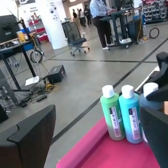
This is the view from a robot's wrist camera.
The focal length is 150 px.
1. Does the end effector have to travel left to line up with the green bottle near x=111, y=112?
no
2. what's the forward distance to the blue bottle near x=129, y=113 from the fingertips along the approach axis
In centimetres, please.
21.8 cm along the approach axis.
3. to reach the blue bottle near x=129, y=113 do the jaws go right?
yes
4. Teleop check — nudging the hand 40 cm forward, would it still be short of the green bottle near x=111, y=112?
no
